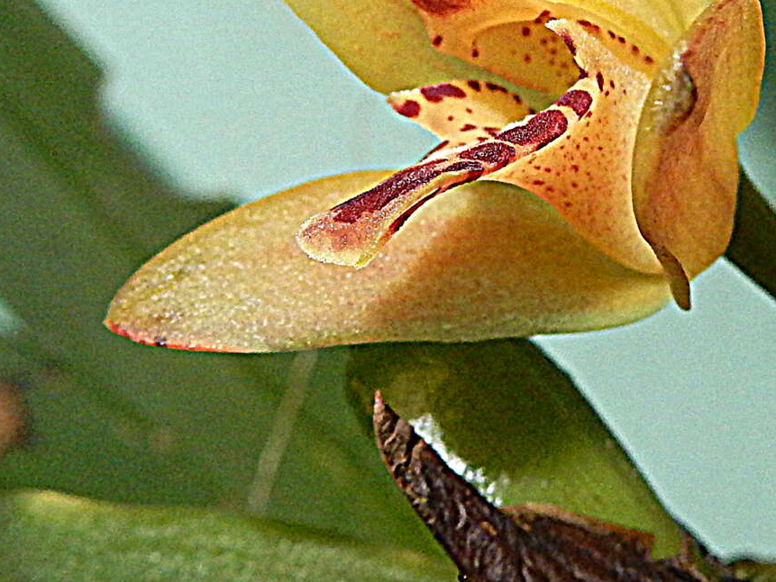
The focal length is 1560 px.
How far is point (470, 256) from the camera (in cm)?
5.3
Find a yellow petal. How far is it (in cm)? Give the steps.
Pixel: (391, 294)
Edge pixels: (114, 298), (655, 277)
Span in pixels = √((655 − 114)² + (298 − 277)²) = 541 px
Real span ≈ 1.8 cm
Distance = focal length × real span ÷ span in pixels = 1560 × 1.8 ÷ 541 = 5.2 cm
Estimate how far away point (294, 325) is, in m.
0.051
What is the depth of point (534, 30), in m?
0.053
